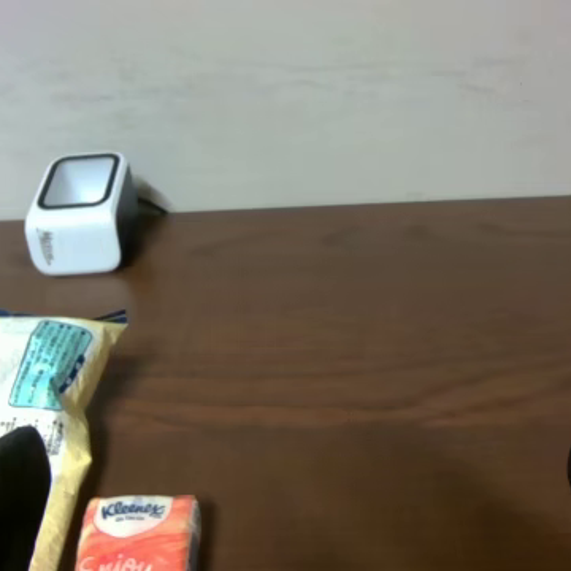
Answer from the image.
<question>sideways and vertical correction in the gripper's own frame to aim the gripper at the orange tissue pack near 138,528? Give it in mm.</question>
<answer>You'd move 71 mm left and 123 mm down.</answer>
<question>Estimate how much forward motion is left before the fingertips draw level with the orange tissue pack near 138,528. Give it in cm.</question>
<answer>Around 8.9 cm forward.</answer>
